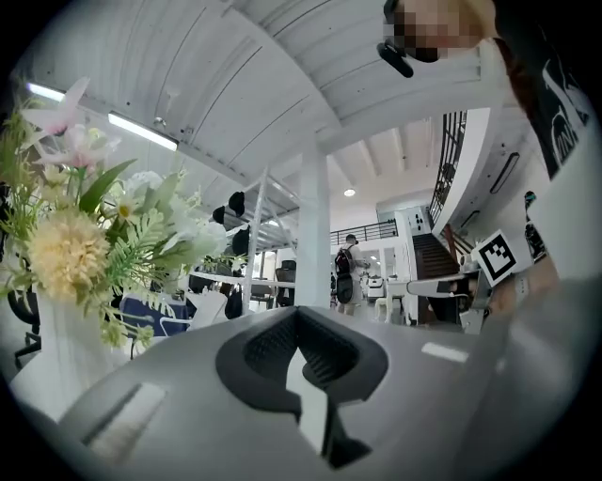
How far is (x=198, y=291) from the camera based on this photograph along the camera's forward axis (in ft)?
7.47

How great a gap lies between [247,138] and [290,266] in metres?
2.27

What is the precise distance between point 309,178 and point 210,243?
1.50 m

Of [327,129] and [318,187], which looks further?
[327,129]

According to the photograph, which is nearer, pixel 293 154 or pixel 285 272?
pixel 293 154

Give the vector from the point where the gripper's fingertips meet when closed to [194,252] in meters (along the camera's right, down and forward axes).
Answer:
(-0.111, -0.039, 0.011)

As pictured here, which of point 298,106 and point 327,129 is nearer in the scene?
point 298,106

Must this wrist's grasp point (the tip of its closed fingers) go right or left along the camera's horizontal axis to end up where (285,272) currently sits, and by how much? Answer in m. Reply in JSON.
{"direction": "left", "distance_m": 0.267}

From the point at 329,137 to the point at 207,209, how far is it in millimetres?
3904

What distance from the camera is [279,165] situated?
2.07 meters

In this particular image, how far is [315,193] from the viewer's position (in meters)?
1.35

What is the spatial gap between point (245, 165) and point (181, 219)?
273.5 cm

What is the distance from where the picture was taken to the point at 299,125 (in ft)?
5.33

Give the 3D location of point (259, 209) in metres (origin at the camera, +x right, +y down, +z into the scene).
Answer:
(-0.301, -0.211, 1.036)

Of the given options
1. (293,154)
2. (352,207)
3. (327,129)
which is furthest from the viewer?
(352,207)

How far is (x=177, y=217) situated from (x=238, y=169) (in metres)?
2.85

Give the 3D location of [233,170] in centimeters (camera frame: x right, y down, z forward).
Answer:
(-125.4, -129.8, 243.8)

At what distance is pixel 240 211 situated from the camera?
4.062 feet

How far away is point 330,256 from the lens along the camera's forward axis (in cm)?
130.7

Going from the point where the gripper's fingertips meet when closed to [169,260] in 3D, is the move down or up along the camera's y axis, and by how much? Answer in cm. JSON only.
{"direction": "up", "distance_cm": 3.1}

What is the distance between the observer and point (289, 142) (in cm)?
189.9

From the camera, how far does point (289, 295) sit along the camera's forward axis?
251.7 cm

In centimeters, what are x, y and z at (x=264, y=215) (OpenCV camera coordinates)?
(-47.6, -31.1, 192.1)

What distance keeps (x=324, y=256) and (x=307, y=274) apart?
229 millimetres

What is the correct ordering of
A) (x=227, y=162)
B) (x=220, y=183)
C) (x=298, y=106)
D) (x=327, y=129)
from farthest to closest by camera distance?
(x=220, y=183), (x=227, y=162), (x=327, y=129), (x=298, y=106)

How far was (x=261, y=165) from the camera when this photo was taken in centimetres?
237.3

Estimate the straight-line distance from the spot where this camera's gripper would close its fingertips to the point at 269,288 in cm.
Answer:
269.0
